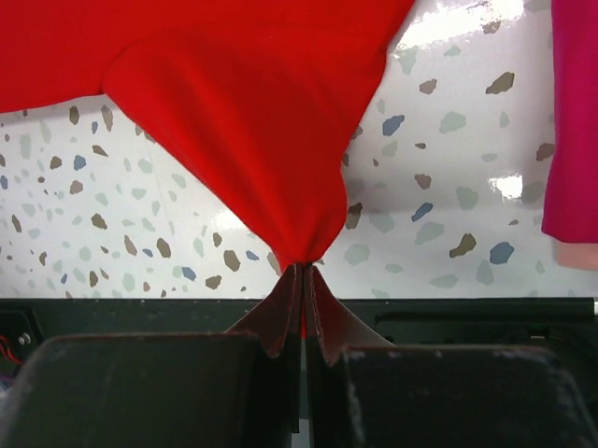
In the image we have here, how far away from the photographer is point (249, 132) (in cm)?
23.4

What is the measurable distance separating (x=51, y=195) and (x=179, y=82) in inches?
8.48

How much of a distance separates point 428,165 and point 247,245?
0.149m

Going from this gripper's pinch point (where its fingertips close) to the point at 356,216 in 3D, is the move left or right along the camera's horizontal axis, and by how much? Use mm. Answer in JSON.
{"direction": "right", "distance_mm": 36}

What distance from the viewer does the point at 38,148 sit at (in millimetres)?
348

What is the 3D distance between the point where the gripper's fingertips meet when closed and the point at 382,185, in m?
0.114

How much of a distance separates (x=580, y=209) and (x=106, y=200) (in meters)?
0.353

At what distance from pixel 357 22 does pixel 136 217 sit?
0.242 meters

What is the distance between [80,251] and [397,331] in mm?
319

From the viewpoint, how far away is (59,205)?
0.362 m

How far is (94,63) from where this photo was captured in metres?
0.281

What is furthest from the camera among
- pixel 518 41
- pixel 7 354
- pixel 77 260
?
pixel 7 354

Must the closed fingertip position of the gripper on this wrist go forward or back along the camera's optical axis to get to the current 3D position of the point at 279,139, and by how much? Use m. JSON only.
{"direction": "forward", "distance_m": 0.082}

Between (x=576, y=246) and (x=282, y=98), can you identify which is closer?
(x=576, y=246)

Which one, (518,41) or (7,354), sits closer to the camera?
(518,41)

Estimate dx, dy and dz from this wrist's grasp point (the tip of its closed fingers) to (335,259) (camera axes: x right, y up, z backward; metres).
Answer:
(0.023, -0.003, -0.118)

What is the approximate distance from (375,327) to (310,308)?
179 millimetres

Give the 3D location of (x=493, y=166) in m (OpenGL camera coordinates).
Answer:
(0.109, 0.037, -0.213)

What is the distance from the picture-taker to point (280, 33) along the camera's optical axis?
225mm

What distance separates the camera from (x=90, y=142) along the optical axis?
1.056 ft

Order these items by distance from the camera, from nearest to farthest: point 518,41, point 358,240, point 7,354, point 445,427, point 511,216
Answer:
point 445,427, point 518,41, point 511,216, point 358,240, point 7,354

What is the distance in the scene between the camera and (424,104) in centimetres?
21.6

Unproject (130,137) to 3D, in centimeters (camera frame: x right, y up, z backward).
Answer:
(-14.7, 7.7, -30.4)

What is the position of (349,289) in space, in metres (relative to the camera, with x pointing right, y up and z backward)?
(0.032, -0.044, -0.271)

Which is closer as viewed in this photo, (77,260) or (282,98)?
(282,98)

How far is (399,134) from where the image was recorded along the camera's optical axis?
22.6 cm

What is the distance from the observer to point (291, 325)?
86 mm
